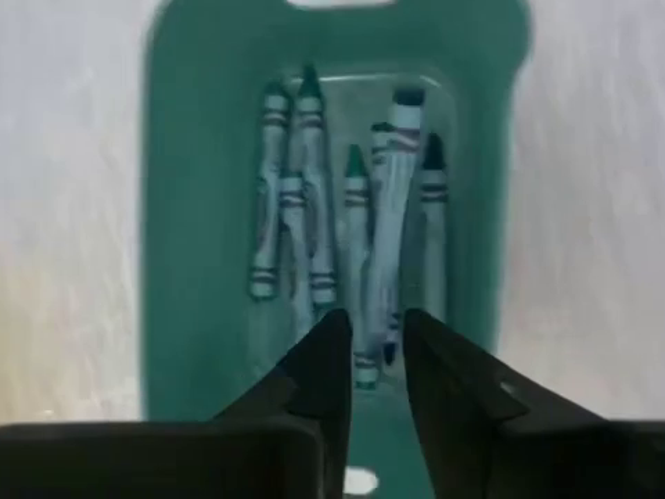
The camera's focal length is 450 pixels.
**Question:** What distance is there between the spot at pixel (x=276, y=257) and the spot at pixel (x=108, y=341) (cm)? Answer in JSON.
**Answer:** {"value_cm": 9.4}

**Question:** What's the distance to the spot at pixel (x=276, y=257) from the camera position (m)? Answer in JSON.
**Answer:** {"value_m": 0.177}

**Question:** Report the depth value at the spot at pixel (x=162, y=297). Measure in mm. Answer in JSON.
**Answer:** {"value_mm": 138}

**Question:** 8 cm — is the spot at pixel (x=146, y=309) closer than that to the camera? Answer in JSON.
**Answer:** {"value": false}

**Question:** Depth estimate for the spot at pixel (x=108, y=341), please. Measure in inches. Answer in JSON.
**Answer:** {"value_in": 8.1}

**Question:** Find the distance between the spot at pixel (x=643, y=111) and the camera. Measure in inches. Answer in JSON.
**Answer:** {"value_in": 6.1}

